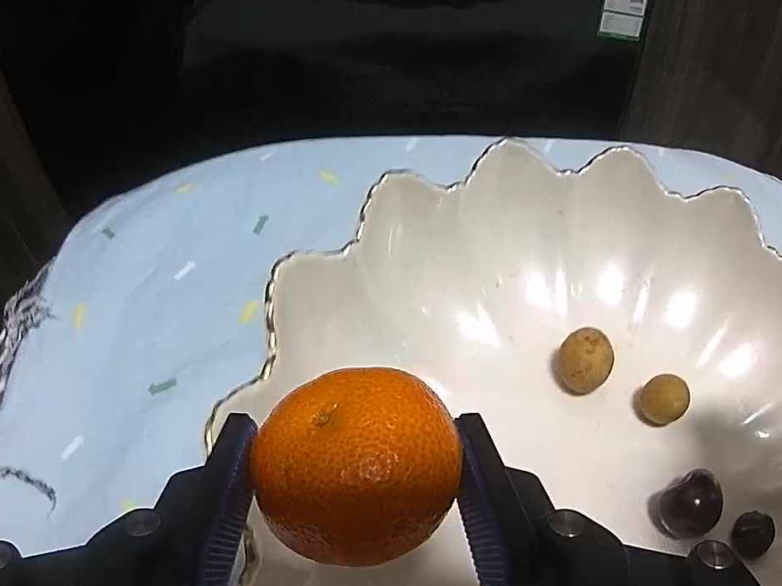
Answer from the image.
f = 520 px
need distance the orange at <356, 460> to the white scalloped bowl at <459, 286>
Roughly 142 mm.
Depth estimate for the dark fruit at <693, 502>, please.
Approximately 154 mm.
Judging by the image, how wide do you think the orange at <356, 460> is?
I'd say 41 mm.
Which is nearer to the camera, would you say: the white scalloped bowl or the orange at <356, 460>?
Looks like the orange.
